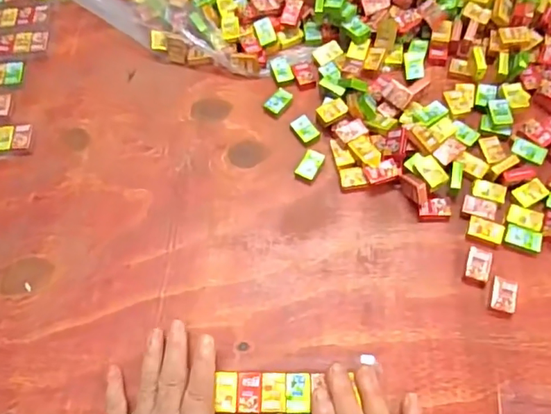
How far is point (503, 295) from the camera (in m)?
0.36
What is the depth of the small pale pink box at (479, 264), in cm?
37.3
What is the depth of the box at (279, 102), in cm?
45.2
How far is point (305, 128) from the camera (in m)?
0.43
